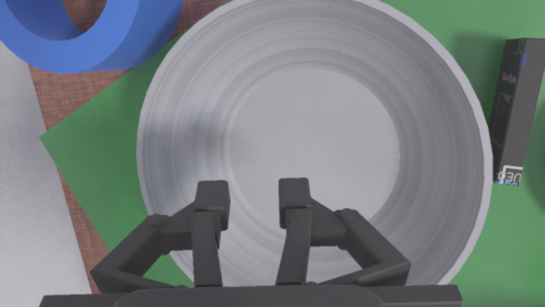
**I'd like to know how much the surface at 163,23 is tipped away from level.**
90 deg

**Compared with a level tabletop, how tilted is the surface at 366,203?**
0 deg

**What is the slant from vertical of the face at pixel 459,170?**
37 deg

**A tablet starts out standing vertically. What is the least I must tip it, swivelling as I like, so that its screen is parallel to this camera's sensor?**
70 deg

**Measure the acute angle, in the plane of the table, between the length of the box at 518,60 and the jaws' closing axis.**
84 deg

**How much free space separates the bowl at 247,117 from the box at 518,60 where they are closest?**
1.3 cm

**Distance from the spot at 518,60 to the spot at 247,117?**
14.8 cm

